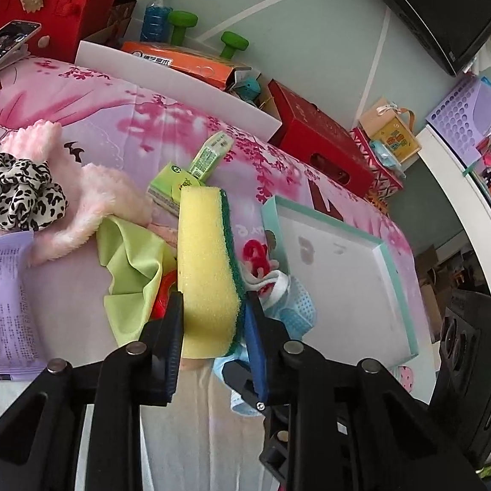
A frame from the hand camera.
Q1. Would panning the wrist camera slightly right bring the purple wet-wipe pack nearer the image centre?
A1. No.

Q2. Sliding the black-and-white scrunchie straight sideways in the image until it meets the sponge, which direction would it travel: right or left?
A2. Right.

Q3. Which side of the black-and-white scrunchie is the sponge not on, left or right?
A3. Left.

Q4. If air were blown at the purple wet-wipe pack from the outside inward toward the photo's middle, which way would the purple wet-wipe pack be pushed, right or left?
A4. Right.

